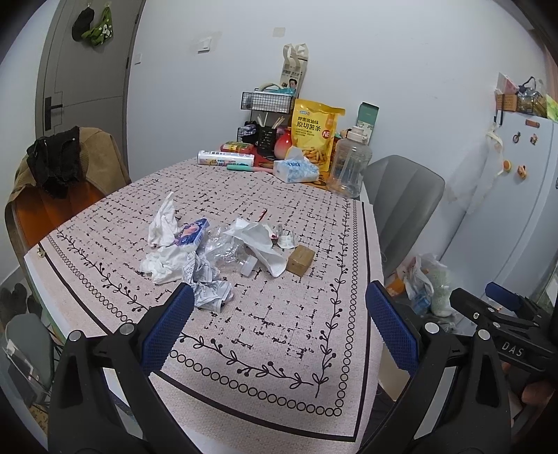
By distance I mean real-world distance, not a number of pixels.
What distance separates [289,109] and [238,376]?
101.4 cm

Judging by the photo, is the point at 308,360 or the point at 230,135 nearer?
the point at 308,360

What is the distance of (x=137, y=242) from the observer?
330 mm

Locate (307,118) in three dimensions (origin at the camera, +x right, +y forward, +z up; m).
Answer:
(0.113, 0.770, 0.417)

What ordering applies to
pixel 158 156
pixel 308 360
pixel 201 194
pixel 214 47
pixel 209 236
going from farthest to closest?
pixel 158 156, pixel 214 47, pixel 201 194, pixel 209 236, pixel 308 360

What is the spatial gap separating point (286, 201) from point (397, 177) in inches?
25.64

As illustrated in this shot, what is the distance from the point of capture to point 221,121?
1.172m

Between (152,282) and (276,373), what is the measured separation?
214mm

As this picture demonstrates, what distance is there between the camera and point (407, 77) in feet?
2.456

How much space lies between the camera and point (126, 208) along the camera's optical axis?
0.410 metres

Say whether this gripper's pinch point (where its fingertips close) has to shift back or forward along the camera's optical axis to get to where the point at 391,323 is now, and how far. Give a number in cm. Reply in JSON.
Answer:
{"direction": "back", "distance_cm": 5.1}

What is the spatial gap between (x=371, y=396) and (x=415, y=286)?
104.7 centimetres

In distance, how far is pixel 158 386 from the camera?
152 mm

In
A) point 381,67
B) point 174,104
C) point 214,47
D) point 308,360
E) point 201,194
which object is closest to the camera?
point 308,360

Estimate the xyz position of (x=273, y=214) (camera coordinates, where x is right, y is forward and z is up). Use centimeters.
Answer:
(-1.3, 49.8, 2.3)

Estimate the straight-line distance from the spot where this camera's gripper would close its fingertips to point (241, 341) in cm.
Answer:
15.1

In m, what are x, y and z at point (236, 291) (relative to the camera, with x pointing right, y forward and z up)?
(-0.061, 0.294, -0.096)

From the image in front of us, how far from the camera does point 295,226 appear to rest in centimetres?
47.0

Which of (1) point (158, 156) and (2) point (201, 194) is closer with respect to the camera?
(2) point (201, 194)

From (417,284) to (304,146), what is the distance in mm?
932

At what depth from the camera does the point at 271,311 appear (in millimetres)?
275

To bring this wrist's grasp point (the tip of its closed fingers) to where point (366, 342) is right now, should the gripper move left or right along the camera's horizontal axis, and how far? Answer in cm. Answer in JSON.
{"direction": "right", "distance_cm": 12.2}

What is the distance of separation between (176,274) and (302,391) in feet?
0.756

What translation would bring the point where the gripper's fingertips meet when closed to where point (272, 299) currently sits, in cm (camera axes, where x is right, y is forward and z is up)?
(-0.9, 16.3, -7.2)

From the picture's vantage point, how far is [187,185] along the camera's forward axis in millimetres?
558

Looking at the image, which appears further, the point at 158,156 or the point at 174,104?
the point at 158,156

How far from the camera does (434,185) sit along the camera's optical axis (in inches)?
26.74
